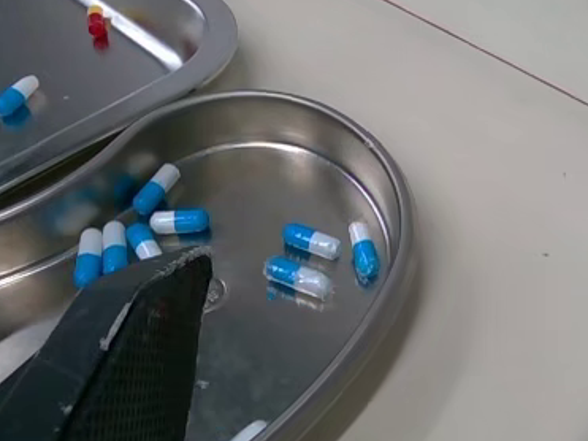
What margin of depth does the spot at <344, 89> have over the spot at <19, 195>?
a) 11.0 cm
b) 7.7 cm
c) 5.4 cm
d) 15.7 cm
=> c
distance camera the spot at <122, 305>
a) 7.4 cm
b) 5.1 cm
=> a
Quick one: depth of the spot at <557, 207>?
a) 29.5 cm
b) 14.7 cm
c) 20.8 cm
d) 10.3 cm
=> c
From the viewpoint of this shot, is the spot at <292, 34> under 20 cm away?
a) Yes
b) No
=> b
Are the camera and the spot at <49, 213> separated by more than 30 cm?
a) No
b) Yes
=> a
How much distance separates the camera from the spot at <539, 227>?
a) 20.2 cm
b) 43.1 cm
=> a
